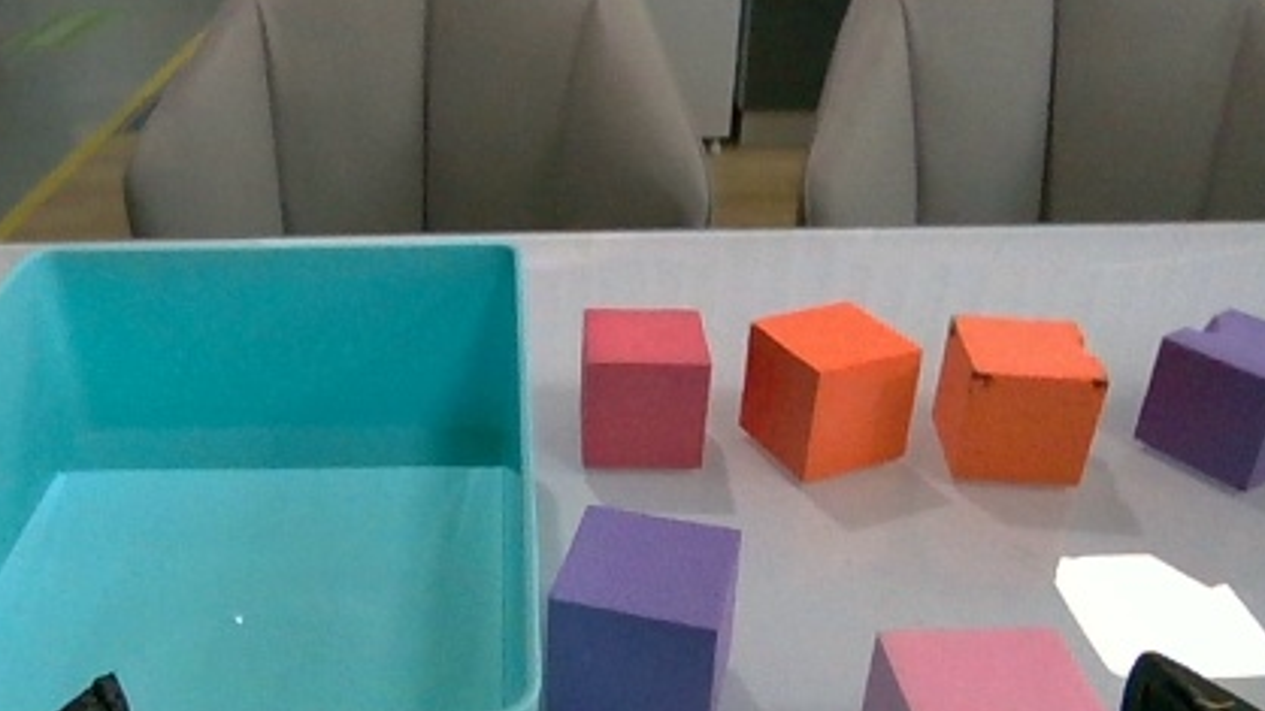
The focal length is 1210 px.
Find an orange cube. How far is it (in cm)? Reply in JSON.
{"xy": [830, 373], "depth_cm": 54.6}
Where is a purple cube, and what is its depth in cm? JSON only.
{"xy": [643, 594], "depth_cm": 40.5}
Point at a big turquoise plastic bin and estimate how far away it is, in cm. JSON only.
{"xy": [225, 473], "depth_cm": 58.7}
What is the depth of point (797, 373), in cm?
56.0
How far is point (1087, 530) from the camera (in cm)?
54.2
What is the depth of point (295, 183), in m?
1.051
